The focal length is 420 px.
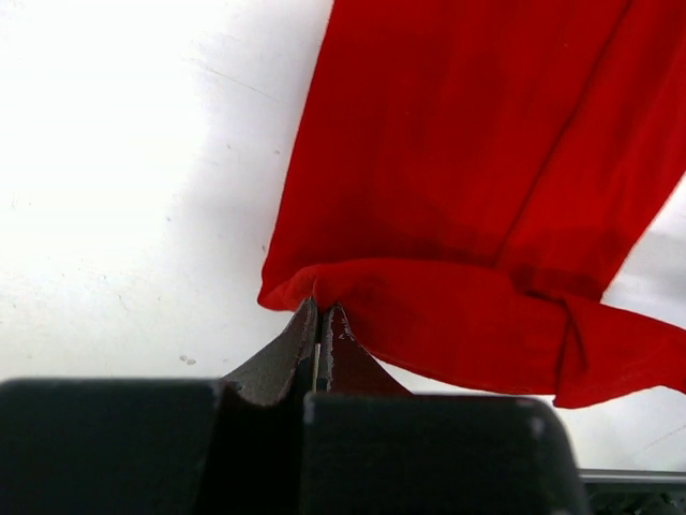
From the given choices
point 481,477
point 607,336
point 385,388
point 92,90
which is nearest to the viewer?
point 481,477

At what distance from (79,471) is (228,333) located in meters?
0.217

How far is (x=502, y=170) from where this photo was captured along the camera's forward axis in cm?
21.9

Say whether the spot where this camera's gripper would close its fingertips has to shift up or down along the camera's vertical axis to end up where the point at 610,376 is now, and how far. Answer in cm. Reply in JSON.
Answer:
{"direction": "down", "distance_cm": 4.4}

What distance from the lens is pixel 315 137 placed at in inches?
7.62

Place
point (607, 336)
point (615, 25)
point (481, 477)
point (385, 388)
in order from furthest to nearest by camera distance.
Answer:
1. point (607, 336)
2. point (615, 25)
3. point (385, 388)
4. point (481, 477)

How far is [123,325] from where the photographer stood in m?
0.222

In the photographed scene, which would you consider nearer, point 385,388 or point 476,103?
point 385,388

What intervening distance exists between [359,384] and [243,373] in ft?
0.076

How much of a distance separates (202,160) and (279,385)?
0.143 m

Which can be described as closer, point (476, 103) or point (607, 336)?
point (476, 103)

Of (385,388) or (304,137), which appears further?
(304,137)

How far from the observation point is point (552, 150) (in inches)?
8.64

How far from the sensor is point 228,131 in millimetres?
187

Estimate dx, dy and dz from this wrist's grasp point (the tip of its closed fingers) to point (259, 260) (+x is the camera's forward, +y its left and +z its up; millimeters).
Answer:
(72, 37, 18)

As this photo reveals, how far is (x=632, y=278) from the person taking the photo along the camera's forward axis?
292 mm

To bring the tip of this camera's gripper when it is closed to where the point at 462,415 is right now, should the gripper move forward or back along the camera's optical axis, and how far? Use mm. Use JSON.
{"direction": "back", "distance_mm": 117}

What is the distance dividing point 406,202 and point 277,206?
0.066 m

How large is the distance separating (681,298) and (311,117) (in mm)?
314

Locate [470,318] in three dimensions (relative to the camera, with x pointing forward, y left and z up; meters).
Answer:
(0.212, -0.065, -0.029)

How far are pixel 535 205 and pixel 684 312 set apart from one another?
0.198 meters

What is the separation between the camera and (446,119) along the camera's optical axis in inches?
7.87

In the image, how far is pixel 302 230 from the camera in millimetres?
212

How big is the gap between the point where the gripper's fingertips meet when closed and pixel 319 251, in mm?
73

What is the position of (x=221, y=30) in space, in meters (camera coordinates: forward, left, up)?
(0.167, 0.048, 0.092)

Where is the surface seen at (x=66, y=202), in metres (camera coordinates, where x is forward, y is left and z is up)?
(0.186, 0.123, 0.026)

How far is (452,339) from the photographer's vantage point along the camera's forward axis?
210mm
